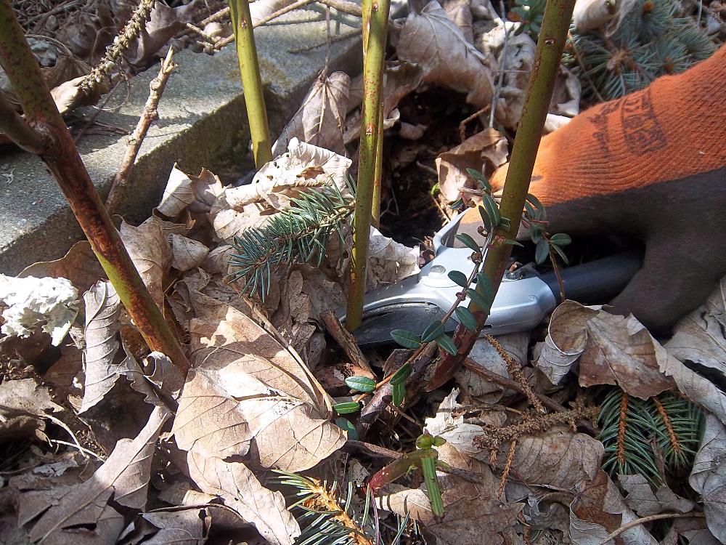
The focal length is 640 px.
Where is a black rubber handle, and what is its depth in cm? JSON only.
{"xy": [596, 277], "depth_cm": 34.6}
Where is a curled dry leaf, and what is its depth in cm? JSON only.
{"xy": [252, 399], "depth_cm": 27.1}
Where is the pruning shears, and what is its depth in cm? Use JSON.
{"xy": [508, 301], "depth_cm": 33.2}
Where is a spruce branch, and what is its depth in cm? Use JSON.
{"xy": [291, 237], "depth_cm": 29.8}
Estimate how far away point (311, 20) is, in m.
0.46
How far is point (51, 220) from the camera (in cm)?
30.7
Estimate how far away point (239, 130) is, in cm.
39.7
